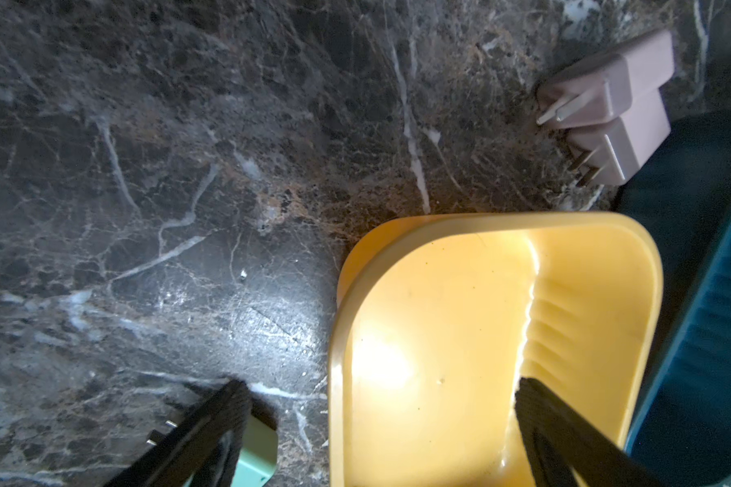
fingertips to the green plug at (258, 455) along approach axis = 1.9 cm
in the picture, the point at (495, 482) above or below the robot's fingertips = below
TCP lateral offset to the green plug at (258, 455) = 6.4 cm left
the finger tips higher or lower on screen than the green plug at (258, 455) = higher
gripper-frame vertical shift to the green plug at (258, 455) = 7.6 cm down
